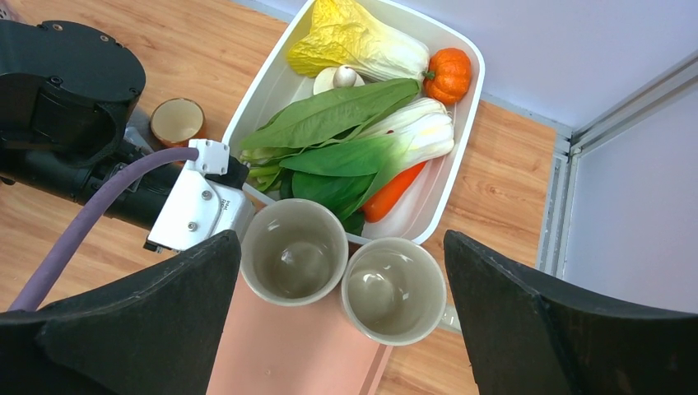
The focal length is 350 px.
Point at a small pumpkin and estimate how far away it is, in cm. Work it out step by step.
Location: (449, 74)
Edge pixels: (441, 102), (456, 48)
Apparent span = √((456 - 441)² + (102 - 48)²) = 56 px
Real span ≈ 7.9 cm
Distance = focal length · real span / apparent span = 350 · 7.9 / 56 = 49.4 cm
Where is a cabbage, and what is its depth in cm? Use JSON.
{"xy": [363, 37], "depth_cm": 48.2}
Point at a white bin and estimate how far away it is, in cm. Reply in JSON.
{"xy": [271, 82], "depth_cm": 47.5}
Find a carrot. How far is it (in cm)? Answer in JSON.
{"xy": [394, 192], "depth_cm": 46.2}
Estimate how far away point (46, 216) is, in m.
0.431
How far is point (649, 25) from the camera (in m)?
0.424
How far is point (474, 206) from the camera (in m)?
0.516
